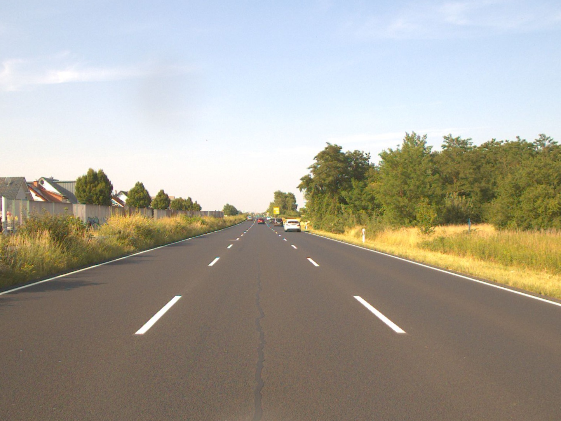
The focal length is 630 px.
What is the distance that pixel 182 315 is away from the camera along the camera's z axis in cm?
978

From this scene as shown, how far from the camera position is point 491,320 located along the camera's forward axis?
31.7ft

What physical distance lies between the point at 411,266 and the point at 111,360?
1511 cm

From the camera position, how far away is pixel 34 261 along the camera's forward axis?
1608 cm

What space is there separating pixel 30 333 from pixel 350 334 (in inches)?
167

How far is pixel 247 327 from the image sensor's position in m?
8.82

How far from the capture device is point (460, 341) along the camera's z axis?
313 inches

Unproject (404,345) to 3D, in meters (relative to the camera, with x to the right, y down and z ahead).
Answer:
(1.50, 1.56, 7.59)

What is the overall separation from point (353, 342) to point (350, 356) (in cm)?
80

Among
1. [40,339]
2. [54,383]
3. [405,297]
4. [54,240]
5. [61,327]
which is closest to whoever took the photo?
[54,383]

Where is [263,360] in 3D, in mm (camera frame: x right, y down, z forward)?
(-189, 1559, 6831)

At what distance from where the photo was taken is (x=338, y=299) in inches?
474

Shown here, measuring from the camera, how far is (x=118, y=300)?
1177 centimetres

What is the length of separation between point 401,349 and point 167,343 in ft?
9.25

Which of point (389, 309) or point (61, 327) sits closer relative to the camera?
point (61, 327)

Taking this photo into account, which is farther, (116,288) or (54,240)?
(54,240)

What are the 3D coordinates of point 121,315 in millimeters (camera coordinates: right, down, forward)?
(-2541, 1591, 9970)

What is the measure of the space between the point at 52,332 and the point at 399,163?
62.3 meters

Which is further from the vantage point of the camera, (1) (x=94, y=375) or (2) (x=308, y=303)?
(2) (x=308, y=303)

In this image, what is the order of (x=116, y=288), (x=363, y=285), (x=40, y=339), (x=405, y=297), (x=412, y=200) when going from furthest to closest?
(x=412, y=200)
(x=363, y=285)
(x=116, y=288)
(x=405, y=297)
(x=40, y=339)

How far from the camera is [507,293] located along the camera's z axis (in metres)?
13.3

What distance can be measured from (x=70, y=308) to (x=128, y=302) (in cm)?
119

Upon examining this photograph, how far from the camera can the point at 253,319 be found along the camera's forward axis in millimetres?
9534
